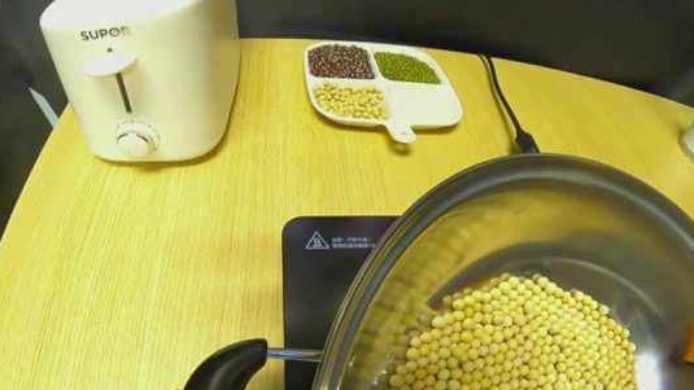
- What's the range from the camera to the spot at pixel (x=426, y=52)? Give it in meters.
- 0.51 meters.
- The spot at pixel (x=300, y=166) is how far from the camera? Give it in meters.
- 0.34 meters.
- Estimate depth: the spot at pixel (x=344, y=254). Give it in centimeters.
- 23 centimeters.
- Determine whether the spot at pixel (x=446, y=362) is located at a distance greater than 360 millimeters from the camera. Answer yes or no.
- No.
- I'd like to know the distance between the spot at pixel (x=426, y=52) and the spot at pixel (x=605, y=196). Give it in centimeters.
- 36 centimeters.
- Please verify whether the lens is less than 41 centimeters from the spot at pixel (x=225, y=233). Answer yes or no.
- Yes.
